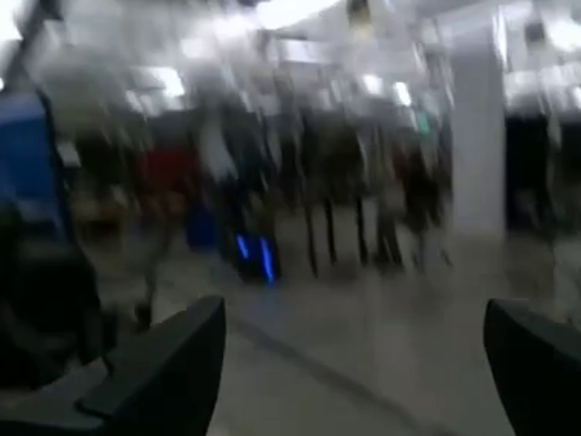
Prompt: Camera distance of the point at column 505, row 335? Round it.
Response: 0.1 m.

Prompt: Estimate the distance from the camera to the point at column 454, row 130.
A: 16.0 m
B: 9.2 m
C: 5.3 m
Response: C: 5.3 m

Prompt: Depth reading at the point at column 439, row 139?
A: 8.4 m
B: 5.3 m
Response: B: 5.3 m

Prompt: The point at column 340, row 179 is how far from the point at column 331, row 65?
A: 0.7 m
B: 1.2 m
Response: B: 1.2 m

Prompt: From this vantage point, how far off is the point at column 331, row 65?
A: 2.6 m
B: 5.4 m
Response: B: 5.4 m

